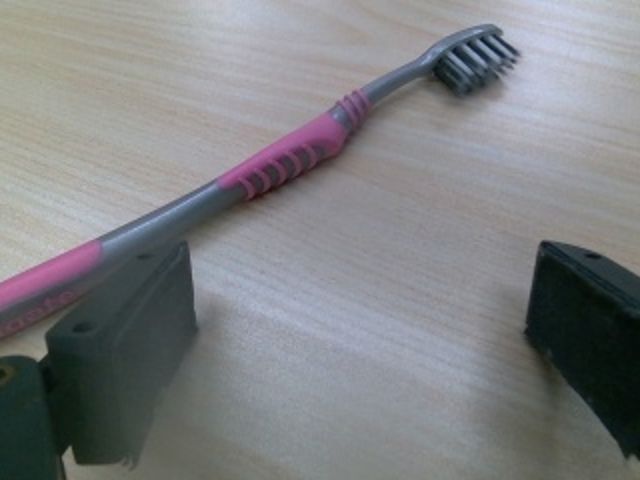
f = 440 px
Prompt: Let me know the depth of the toothbrush @ <281, 167>. Tell me briefly.
Response: Relative to the camera, the toothbrush @ <281, 167> sits at a depth of 116 mm.

Prompt: Using depth, how far is point <157, 311> from the toothbrush @ <281, 167>? Tell me briefly.
Response: From point <157, 311> to the toothbrush @ <281, 167> it is 56 mm.

Prompt: Is it the case that point <249, 235> lies farther from the camera than point <157, 371>?
Response: Yep.

Prompt: What's the distance from my viewpoint to point <157, 311>? Tell me briefly.
Response: Point <157, 311> is at a depth of 74 mm.

Prompt: Which is at less depth: point <57, 251> or point <193, 61>? Tell me briefly.
Response: Comparing point <57, 251> with point <193, 61>, the nearer to the camera is point <57, 251>.

Prompt: How far is point <507, 85> from me, looking through this camera? Tell me briefly.
Response: From where the picture was taken, point <507, 85> is about 143 mm away.

Prompt: Distance between point <193, 61> and point <157, 371> please
Tell me briefly.
Response: The distance separating point <193, 61> and point <157, 371> is roughly 115 mm.

